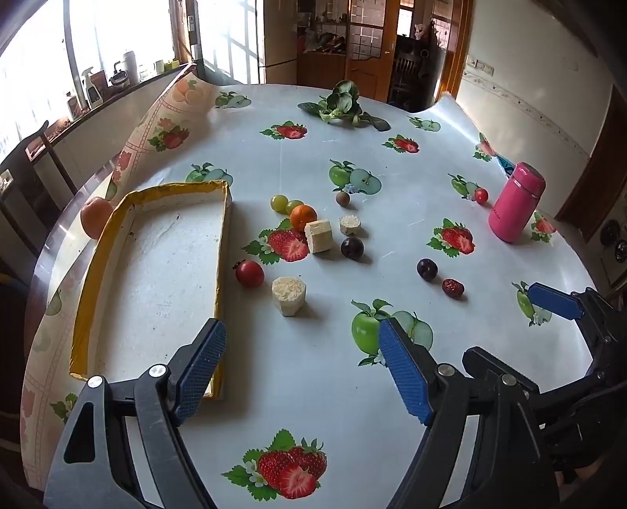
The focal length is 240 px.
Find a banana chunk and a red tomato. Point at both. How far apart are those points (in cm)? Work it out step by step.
Banana chunk: at (288, 290), depth ≈ 23.7 cm
Red tomato: at (249, 273), depth ≈ 26.0 cm
Offset across the image ≈ 4.7 cm
Depth offset = 26.0 − 23.7 = 2.3 cm
Distance = √(offset across the image² + depth offset²) = √(4.7² + 2.3²) = 5.2 cm
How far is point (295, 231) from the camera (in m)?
0.33
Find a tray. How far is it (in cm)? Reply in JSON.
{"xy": [136, 313], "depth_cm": 24.4}
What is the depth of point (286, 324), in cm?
24.8
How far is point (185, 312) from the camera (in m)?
0.25
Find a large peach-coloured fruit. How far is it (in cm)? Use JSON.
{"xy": [96, 209], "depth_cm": 29.5}
